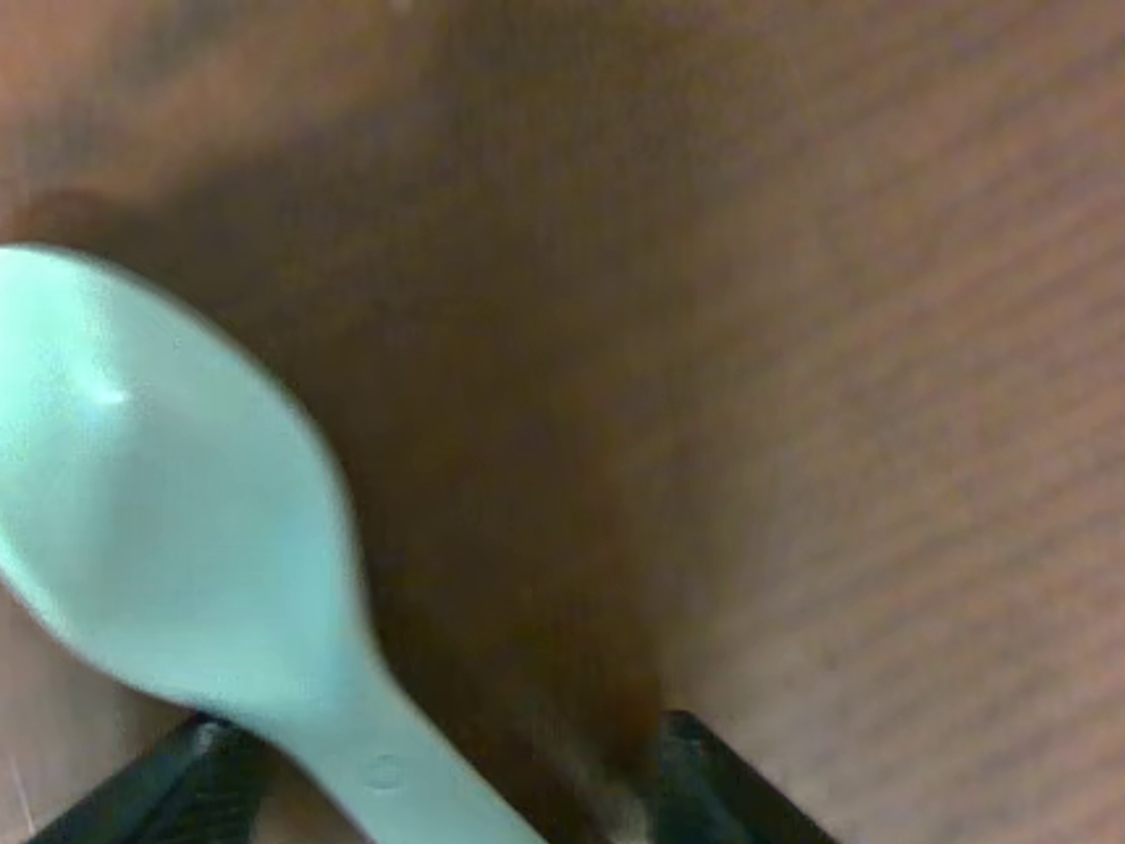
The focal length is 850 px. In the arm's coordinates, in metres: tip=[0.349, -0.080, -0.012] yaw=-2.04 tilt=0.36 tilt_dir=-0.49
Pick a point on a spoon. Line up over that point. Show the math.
Spoon: at (129, 467)
Spot straight below the gripper: (439, 780)
Gap right in the image: about -0.032 m
Gap up in the image: about 0.035 m
Image right, in the arm's axes = (cos(yaw), sin(yaw)) = (cos(-2.04), sin(-2.04)) = (-0.452, -0.892)
Image up, in the arm's axes = (-sin(yaw), cos(yaw)) = (0.892, -0.452)
Move = gap right * image right + gap up * image up = -0.032 * (-0.452, -0.892) + 0.035 * (0.892, -0.452) = (0.046, 0.013) m
Target = tip + move = (0.349, -0.080) + (0.046, 0.013) = (0.395, -0.067) m
Distance to move = sqrt(0.046^2 + 0.013^2) = 0.048 m
Lined up to begin with (within 0.02 m)? 0.048 >= 0.02, so no
